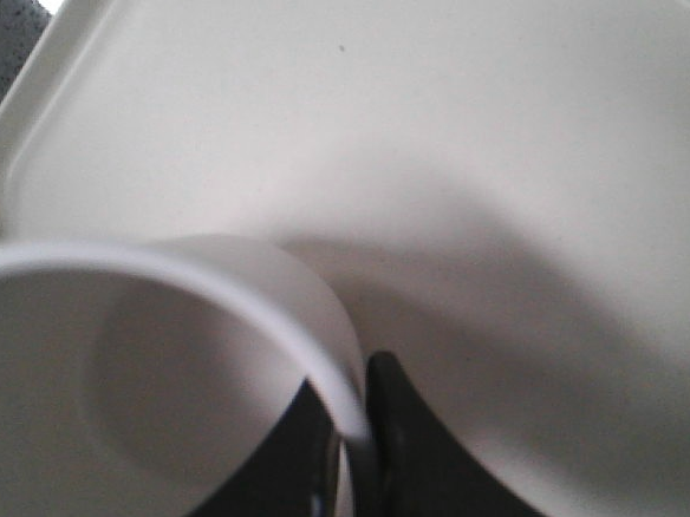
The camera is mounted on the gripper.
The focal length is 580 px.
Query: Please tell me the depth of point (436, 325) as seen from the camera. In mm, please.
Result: 169 mm.
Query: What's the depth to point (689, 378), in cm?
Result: 14.3 cm.
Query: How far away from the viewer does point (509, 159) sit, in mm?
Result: 160 mm.
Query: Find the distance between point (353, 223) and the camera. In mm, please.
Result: 179 mm.
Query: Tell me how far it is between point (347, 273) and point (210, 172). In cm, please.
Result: 6.1 cm.
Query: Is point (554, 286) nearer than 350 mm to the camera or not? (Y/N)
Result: Y.
